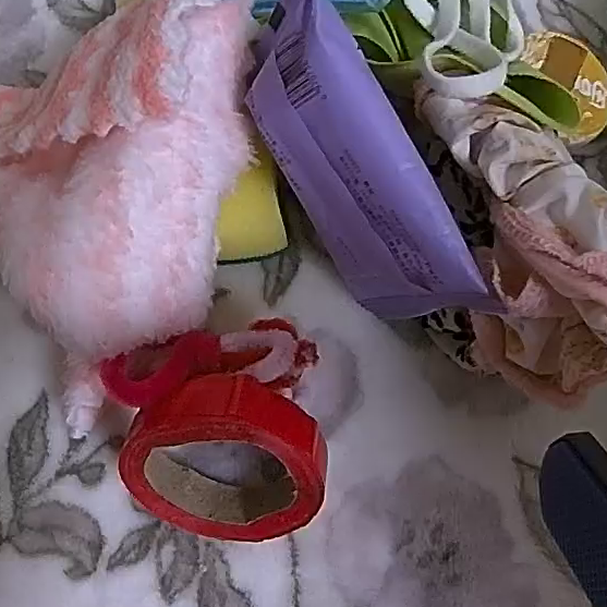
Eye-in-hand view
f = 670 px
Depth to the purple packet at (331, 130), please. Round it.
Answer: 0.17 m or so.
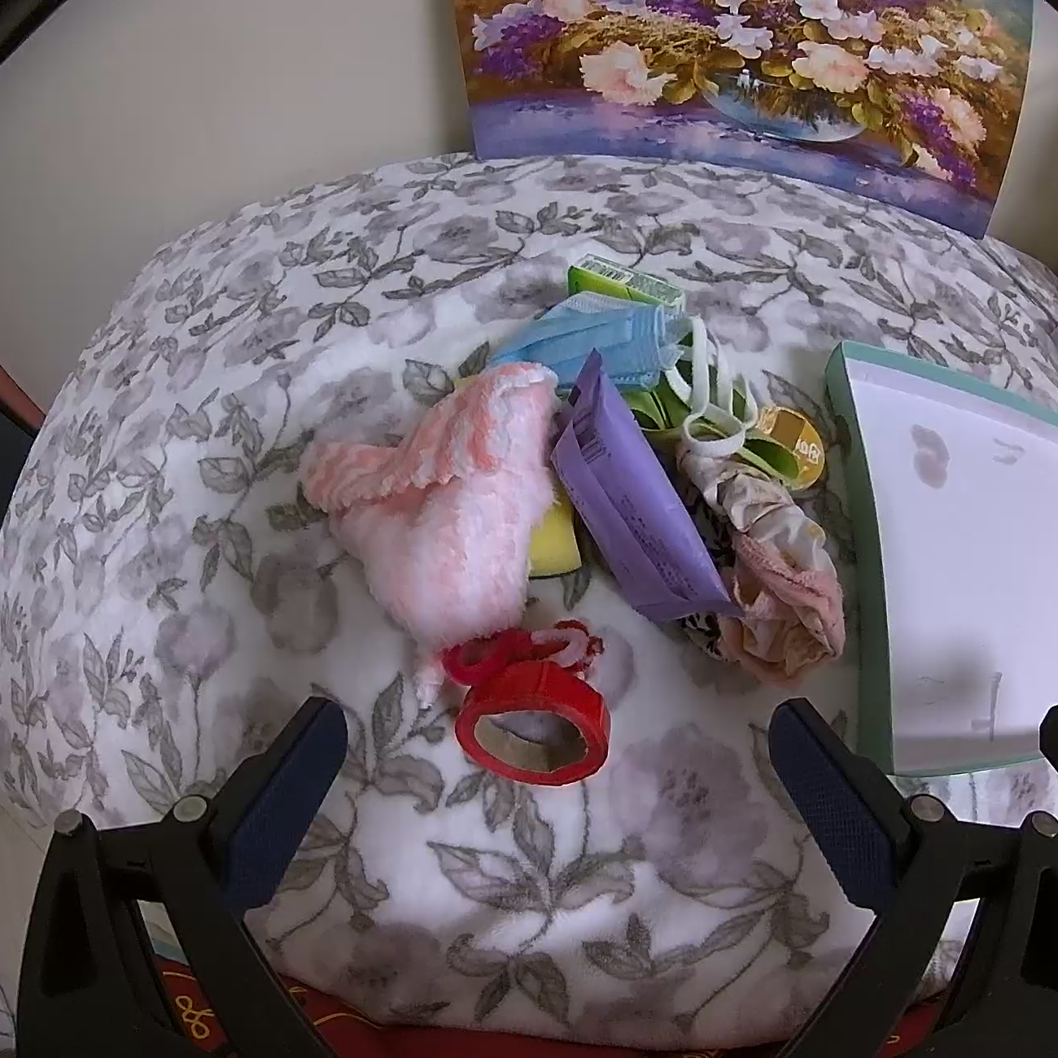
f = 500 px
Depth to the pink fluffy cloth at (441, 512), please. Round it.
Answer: 0.17 m or so.
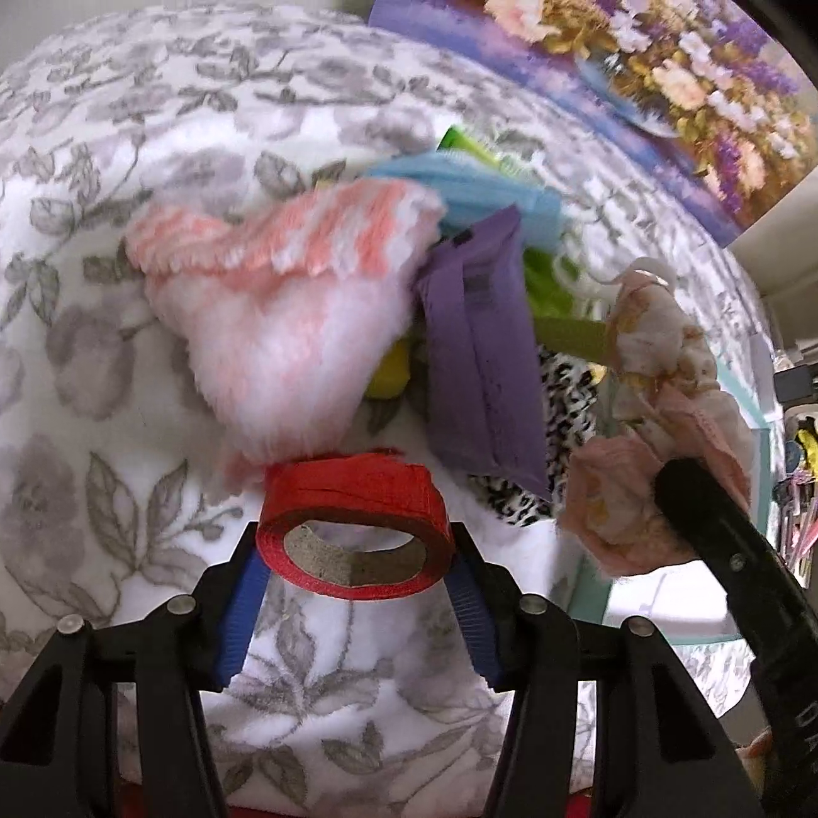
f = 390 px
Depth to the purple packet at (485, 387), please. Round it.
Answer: 0.13 m or so.
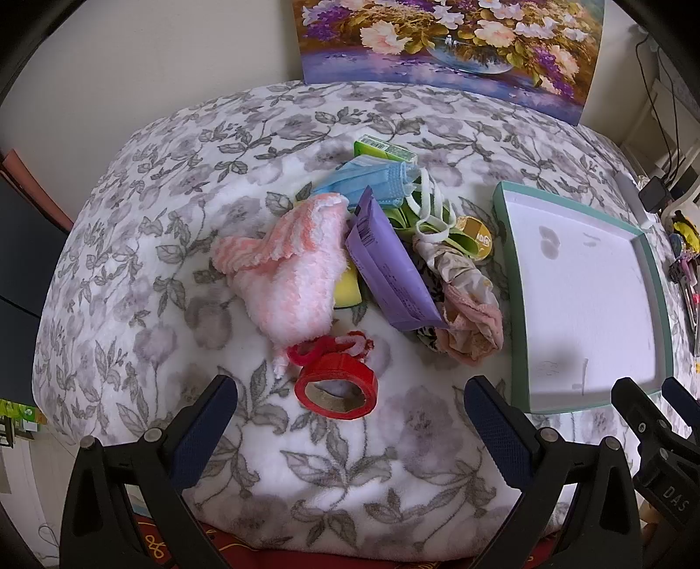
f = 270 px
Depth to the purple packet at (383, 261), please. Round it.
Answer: 0.17 m or so.
